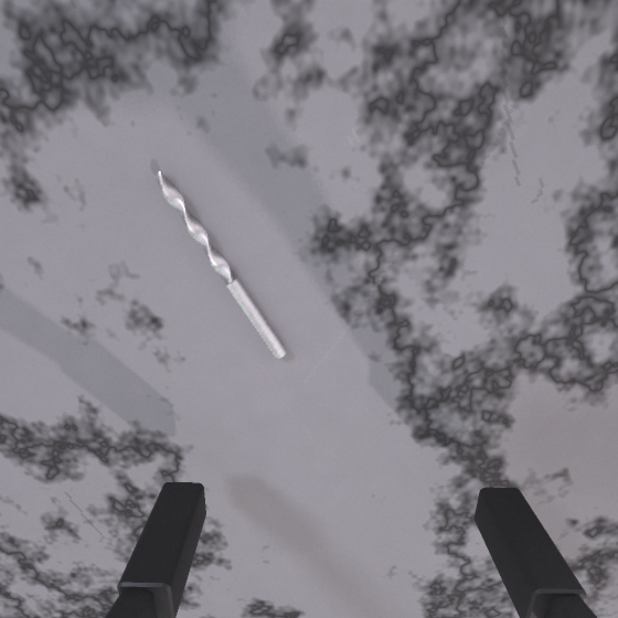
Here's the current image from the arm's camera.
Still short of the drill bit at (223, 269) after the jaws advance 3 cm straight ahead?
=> No.
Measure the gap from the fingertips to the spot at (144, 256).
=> Roughly 8.2 cm.
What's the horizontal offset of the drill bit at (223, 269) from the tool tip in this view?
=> Left by 3.0 cm.
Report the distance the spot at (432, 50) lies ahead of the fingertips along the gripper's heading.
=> Roughly 1.5 cm.
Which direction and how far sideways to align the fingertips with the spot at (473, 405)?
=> Right by 3.8 cm.
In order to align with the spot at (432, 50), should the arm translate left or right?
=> Right.
